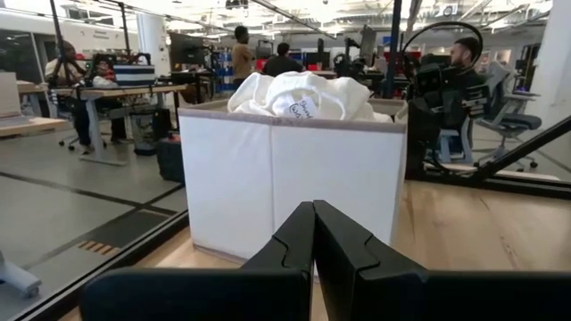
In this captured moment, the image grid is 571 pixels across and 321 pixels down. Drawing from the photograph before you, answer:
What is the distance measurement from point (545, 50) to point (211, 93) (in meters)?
4.32

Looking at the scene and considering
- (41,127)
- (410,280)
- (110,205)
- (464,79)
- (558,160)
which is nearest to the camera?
(410,280)

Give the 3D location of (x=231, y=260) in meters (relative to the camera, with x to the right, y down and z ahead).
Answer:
(-0.079, 0.138, 0.408)

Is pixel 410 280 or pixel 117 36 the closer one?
pixel 410 280

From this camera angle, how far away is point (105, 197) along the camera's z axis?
2466 mm

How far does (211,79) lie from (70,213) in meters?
2.62

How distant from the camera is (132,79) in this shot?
3.13 meters

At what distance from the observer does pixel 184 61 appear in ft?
13.76

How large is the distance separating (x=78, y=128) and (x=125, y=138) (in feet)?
1.72

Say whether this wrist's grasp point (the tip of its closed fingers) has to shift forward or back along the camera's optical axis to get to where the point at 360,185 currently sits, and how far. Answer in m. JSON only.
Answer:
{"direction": "forward", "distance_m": 0.212}

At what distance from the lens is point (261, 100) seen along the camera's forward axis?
0.44m

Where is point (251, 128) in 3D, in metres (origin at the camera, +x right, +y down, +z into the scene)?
(-0.044, -0.041, 0.349)

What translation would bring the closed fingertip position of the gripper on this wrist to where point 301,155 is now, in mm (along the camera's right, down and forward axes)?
(6, -28, 225)

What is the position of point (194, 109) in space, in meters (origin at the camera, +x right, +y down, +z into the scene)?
(-0.123, -0.072, 0.385)

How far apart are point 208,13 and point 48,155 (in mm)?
3326

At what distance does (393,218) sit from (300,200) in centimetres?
10.9

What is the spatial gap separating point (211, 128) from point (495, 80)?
306.5 cm

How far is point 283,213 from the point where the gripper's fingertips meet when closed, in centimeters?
26.4

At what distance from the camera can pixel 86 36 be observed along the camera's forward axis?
436.2cm

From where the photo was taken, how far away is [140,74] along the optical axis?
316.5 centimetres

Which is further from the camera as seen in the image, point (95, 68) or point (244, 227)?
point (95, 68)

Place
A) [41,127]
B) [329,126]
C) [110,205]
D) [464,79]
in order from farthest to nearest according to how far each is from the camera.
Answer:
1. [110,205]
2. [41,127]
3. [464,79]
4. [329,126]

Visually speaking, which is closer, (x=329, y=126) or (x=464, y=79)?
(x=329, y=126)

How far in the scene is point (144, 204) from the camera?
2.35 m

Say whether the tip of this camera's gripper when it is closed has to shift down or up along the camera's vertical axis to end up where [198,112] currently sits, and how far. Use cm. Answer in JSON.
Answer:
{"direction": "up", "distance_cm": 8.4}

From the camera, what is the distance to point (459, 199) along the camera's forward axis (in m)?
0.62

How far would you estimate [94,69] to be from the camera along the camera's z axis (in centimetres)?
313.6
